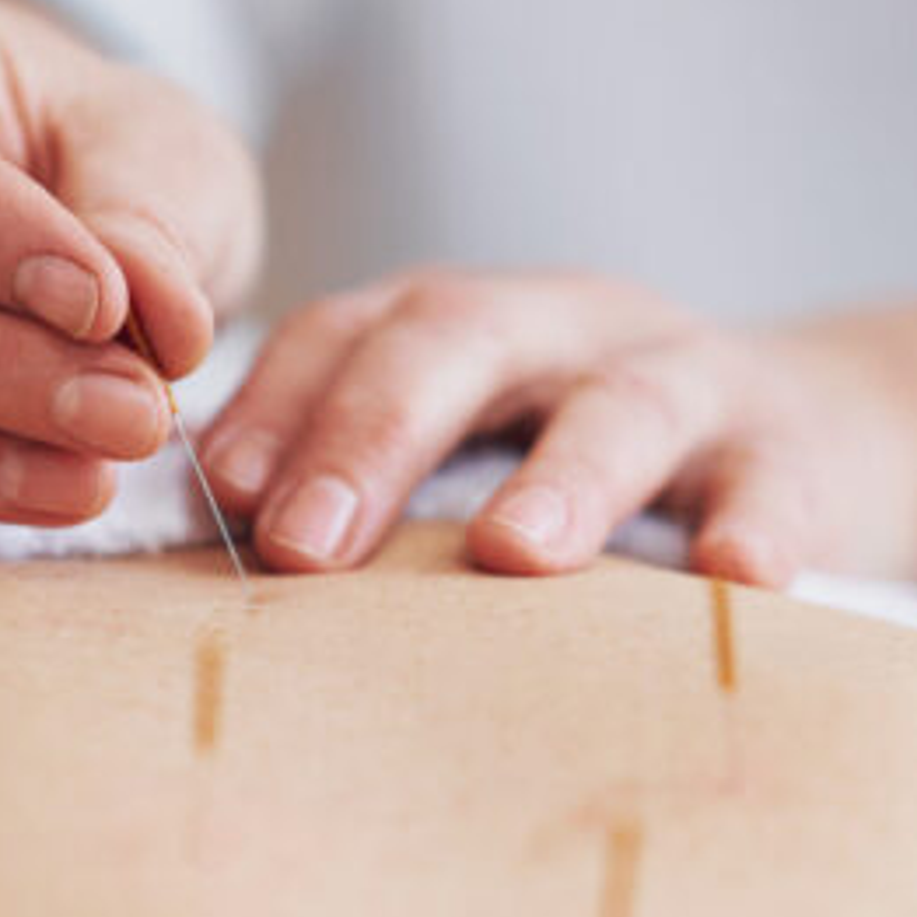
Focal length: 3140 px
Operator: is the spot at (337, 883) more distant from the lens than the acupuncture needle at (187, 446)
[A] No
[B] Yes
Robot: A
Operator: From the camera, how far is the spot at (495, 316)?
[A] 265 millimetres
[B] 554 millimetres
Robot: B
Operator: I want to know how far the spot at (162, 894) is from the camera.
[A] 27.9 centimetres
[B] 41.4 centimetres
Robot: B
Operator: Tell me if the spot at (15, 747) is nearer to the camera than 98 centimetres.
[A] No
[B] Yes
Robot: B
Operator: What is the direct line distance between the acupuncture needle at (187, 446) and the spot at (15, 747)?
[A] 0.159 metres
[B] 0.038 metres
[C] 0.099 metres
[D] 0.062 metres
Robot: C
